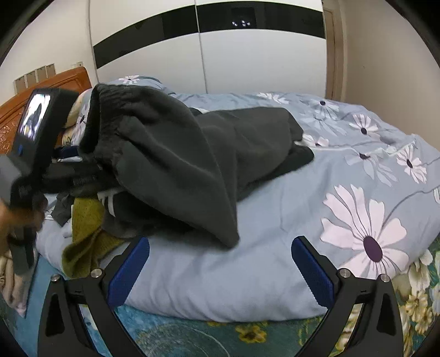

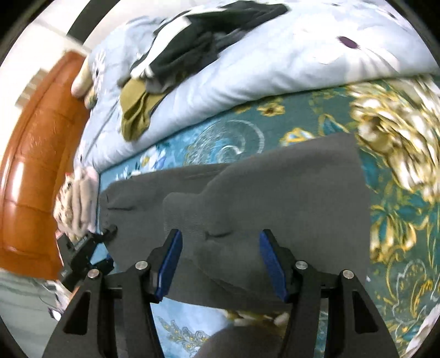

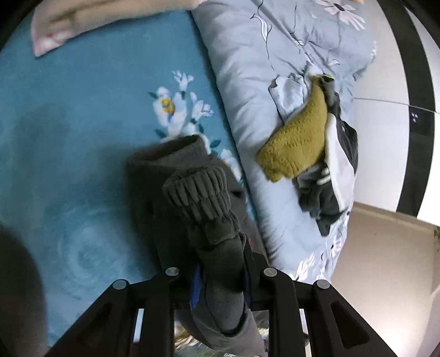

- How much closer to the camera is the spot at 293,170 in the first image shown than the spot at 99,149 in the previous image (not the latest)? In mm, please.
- 135 millimetres.
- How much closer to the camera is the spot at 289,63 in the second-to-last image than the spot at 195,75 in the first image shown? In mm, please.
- 825 millimetres.
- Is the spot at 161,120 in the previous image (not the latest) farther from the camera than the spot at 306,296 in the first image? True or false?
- True.
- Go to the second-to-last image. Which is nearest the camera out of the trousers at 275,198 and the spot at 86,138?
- The trousers at 275,198.
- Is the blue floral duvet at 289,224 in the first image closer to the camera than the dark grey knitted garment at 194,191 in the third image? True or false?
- False.
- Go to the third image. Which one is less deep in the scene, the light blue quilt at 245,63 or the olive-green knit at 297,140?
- The light blue quilt.
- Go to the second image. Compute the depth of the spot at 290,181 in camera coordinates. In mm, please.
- 162 millimetres.
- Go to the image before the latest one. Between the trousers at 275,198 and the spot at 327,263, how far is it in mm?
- 85 millimetres.
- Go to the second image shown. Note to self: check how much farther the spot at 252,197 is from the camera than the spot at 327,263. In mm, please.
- 54 millimetres.
